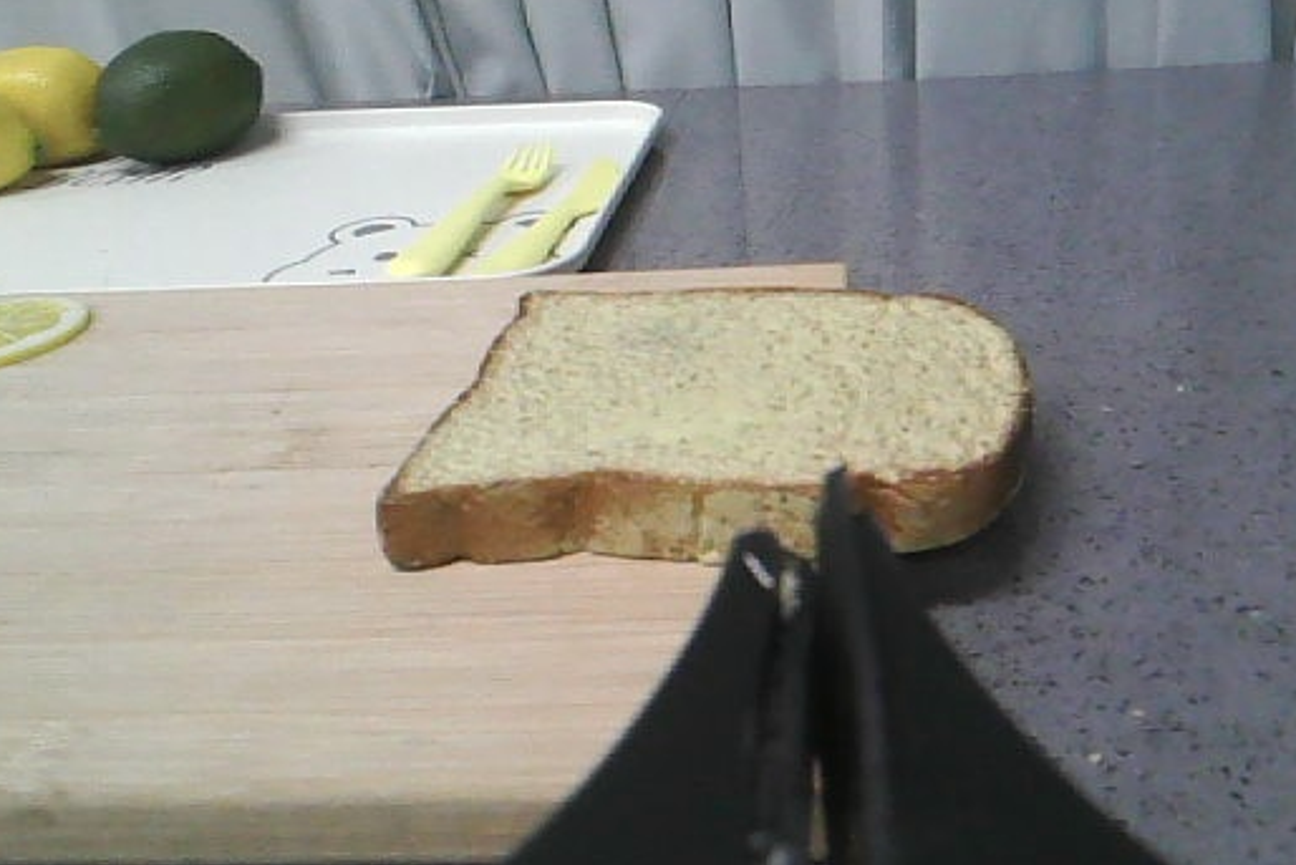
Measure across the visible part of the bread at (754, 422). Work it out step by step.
Actual span ≈ 14.1 cm
Opposite edges: (427, 431), (1032, 415)
Span in the image = √((1032 − 427)² + (431 − 415)²) = 605 px
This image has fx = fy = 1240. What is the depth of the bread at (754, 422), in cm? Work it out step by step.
Distance = focal length × actual span ÷ span in the image = 1240 × 14.1 ÷ 605 = 28.9 cm
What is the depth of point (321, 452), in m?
0.325
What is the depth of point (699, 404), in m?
0.296
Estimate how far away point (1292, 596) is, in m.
0.271
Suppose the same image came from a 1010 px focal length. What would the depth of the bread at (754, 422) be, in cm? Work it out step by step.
Distance = focal length × actual span ÷ span in the image = 1010 × 14.1 ÷ 605 = 23.5 cm
